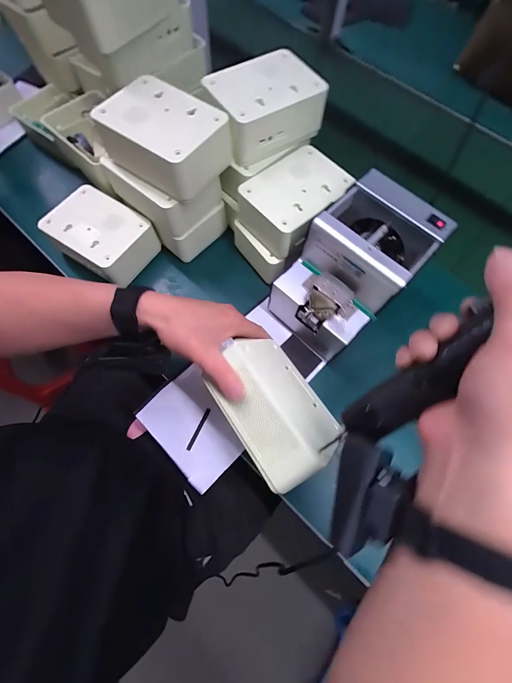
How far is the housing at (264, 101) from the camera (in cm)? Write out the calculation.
Endpoints: (230, 127), (327, 83)
Real size ≈ 14.9 cm
Apparent size = √((327 − 230)² + (127 − 83)²) = 107 px
Focal length ≈ 270 px
Depth = focal length × real size ÷ apparent size = 270 × 14.9 ÷ 107 = 37.6 cm
